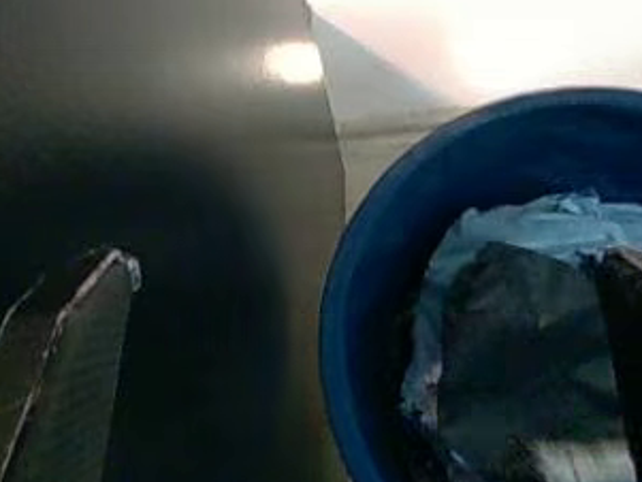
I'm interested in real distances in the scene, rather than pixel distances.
[request] Work out how far the spot at <380, 52> is from the spot at <79, 310>. Tell me briefly.
[reply] Roughly 33.1 inches in a straight line.
[request] distance from camera to the spot at <79, 310>? Tell me briefly.
[reply] Somewhere near 3.7 inches.
[request] Can you tell how far the spot at <517, 397> is from the camera? Tell me briefly.
[reply] That's 21.0 inches.
